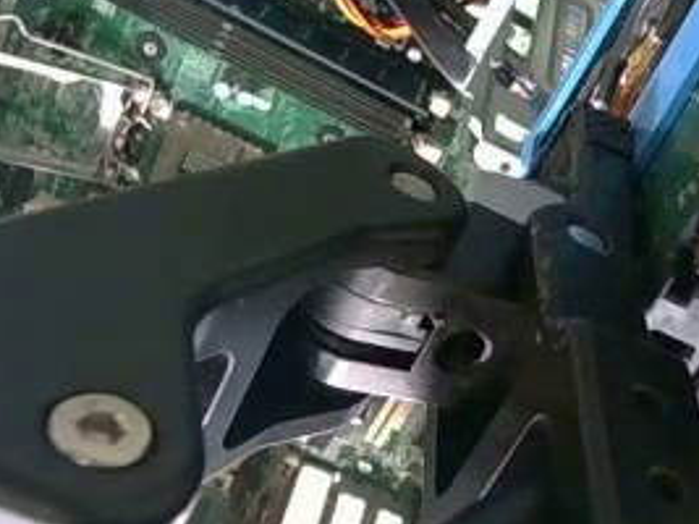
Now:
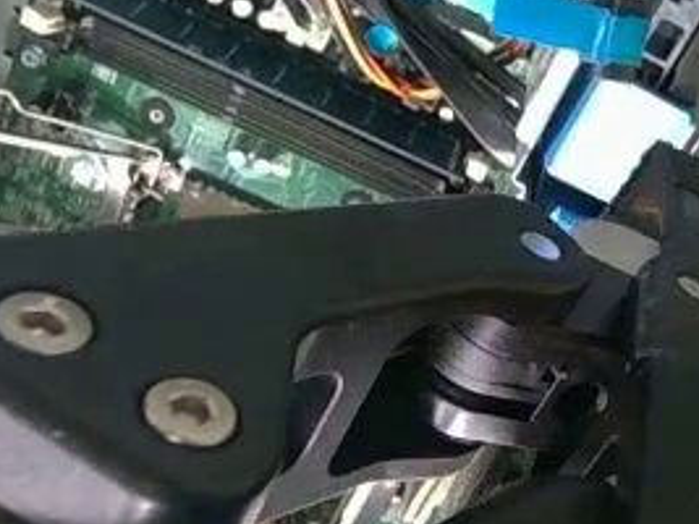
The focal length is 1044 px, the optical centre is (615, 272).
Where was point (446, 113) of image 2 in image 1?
[413, 54]
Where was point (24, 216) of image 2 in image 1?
[23, 138]
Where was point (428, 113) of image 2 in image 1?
[397, 53]
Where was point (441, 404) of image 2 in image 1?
moved
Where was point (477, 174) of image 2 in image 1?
[440, 110]
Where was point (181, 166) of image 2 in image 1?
[171, 96]
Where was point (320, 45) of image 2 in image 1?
out of view
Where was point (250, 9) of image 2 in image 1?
out of view
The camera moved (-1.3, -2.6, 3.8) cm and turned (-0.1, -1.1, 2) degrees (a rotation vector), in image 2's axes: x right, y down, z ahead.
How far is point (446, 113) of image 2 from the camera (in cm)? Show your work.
Same point in image 1: (413, 54)
Lens distortion: small
Without the rotation = (413, 54) rotated by (0.1, 1.1, -2) degrees = (426, 60)
Disparity in y = 60 - 113 = -53 px
Pixels from centre = 60 - 272 = -212 px
Depth = (focal length * move down - pixels from centre * move ahead) / disparity = (1044 * (-2.6) - (-212) * 3.8) / (-53) = (-2714.4 - (-805.6)) / (-53) = -1908.8 / (-53) = 36.0 cm
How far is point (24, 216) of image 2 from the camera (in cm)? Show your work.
Same point in image 1: (23, 138)
Lens distortion: too large to triangulate
Estimated depth: about 38.3 cm
